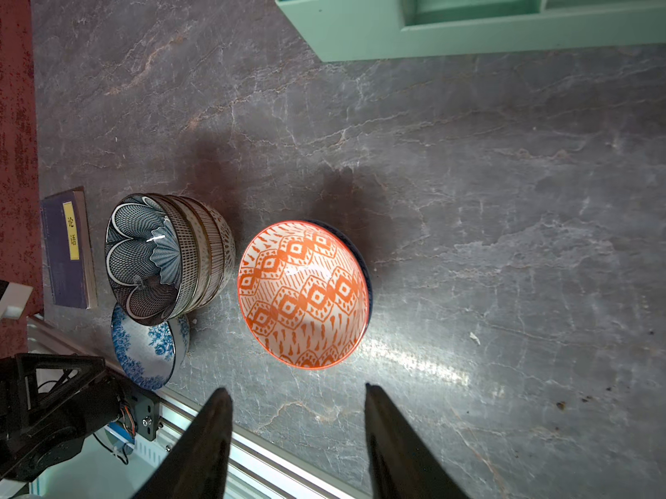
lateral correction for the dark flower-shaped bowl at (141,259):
left
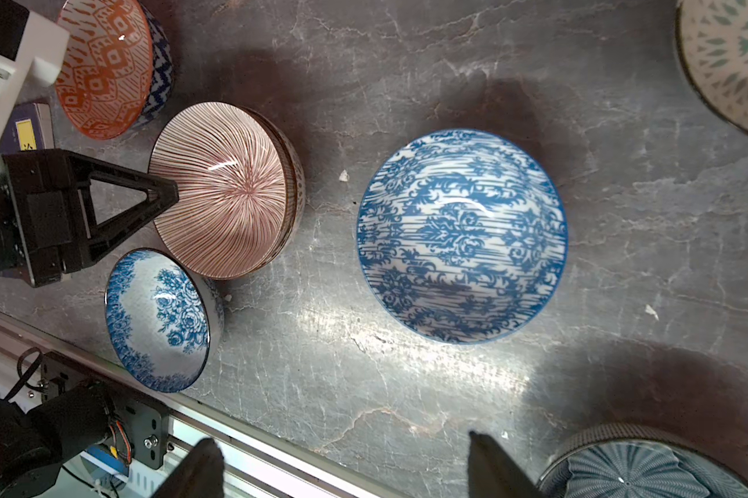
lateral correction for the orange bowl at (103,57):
left
